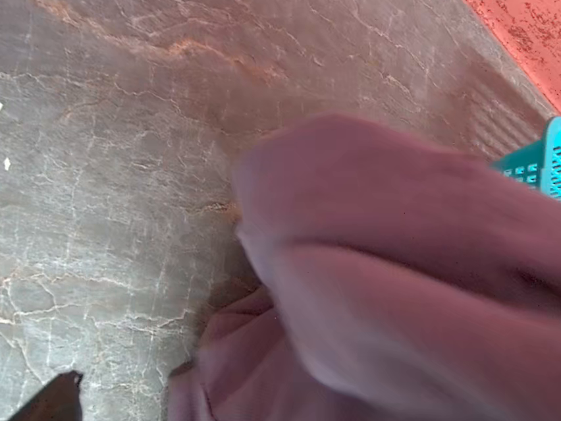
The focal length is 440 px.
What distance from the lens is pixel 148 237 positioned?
286 millimetres

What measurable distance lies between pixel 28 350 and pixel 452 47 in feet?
1.55

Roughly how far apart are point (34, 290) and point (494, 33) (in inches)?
22.23

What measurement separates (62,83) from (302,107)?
0.18 meters

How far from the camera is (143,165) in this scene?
0.28 meters

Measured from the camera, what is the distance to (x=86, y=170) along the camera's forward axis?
26.5 cm

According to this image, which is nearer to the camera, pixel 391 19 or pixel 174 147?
pixel 174 147

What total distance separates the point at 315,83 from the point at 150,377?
0.24 m

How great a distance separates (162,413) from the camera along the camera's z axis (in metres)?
0.29

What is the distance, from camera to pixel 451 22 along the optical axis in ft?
1.60

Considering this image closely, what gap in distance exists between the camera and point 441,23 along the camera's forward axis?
1.568 ft

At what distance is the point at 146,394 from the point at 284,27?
0.868 ft

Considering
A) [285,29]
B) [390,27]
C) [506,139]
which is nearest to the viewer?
[285,29]

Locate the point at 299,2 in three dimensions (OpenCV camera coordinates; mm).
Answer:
(16, -168, 360)

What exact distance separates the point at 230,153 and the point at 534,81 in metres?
0.51

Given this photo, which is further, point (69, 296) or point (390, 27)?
point (390, 27)

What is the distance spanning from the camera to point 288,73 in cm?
35.1

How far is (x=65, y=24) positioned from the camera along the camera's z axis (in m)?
0.26

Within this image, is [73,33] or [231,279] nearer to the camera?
[73,33]

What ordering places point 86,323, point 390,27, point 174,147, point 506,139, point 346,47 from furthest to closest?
point 506,139, point 390,27, point 346,47, point 174,147, point 86,323

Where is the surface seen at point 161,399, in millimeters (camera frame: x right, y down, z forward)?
(-71, 104, 289)

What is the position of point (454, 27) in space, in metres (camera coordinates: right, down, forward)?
(0.205, -0.202, 0.492)

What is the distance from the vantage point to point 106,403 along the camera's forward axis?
0.890 feet
